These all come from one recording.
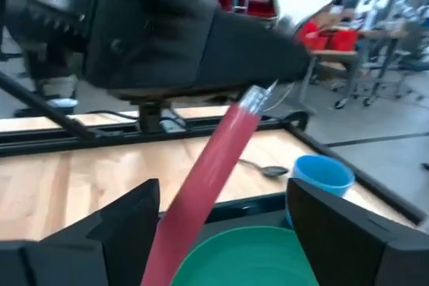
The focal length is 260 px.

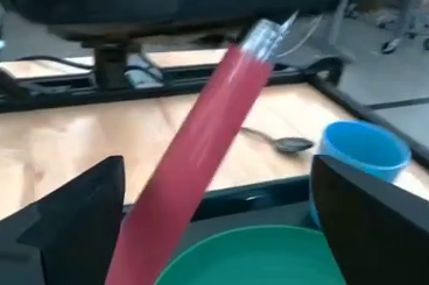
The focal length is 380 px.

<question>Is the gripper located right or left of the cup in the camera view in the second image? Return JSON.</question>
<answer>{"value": "left"}</answer>
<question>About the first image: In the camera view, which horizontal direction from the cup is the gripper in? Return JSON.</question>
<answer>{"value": "left"}</answer>
